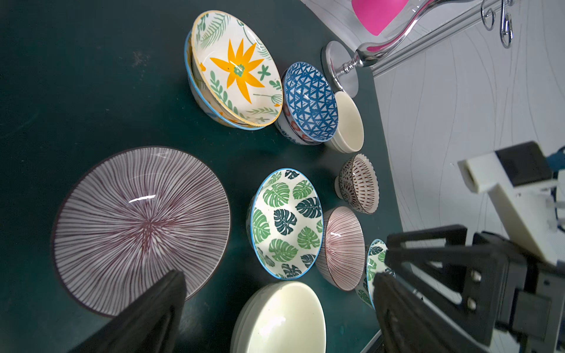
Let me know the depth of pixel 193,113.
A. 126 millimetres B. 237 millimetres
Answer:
B. 237 millimetres
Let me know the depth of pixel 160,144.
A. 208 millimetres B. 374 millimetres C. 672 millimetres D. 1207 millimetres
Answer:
A. 208 millimetres
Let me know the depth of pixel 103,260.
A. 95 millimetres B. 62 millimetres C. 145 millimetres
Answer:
C. 145 millimetres
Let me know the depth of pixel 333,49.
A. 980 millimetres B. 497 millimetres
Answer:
B. 497 millimetres
